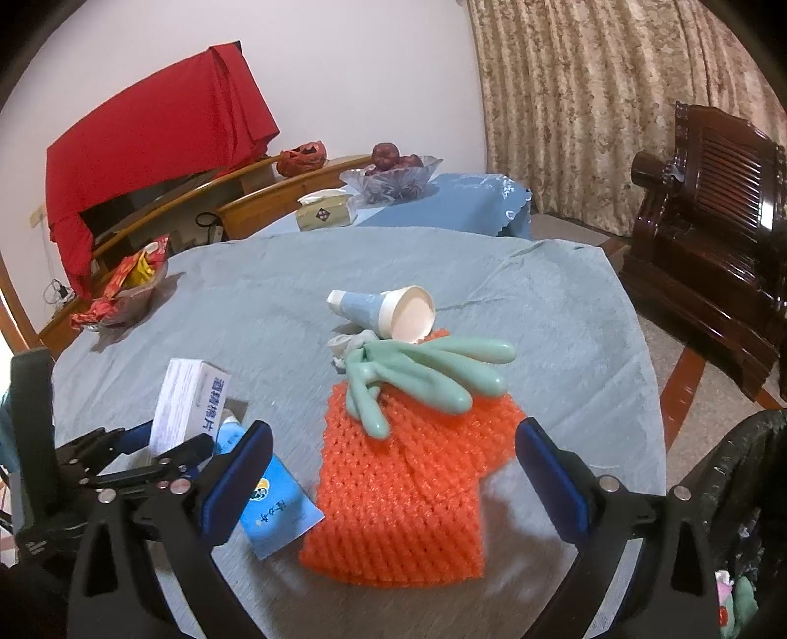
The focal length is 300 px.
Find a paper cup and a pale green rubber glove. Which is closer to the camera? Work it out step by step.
Paper cup: at (403, 313), depth ≈ 23.5 cm
Pale green rubber glove: at (441, 373), depth ≈ 15.5 cm
Comparison: 15.5 < 23.5
Closer to the camera: pale green rubber glove
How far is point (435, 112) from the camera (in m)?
1.73
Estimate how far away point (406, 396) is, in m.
0.18
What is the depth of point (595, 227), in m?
1.65
